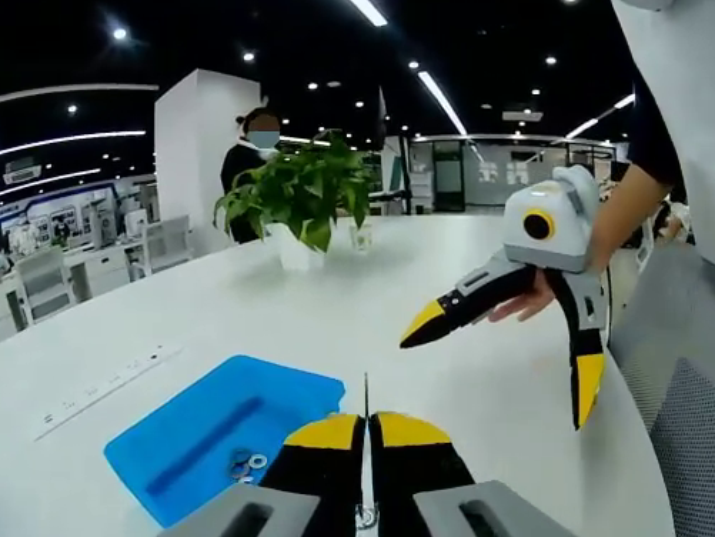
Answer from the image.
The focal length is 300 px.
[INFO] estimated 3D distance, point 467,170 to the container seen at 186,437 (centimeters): 595.3
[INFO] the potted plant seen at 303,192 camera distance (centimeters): 62.4
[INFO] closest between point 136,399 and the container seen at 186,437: container seen at 186,437
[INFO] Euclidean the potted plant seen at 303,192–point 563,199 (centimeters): 52.8
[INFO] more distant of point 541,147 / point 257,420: point 541,147
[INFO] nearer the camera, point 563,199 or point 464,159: point 563,199
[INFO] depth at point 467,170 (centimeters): 531.5
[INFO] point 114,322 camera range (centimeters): 47.9
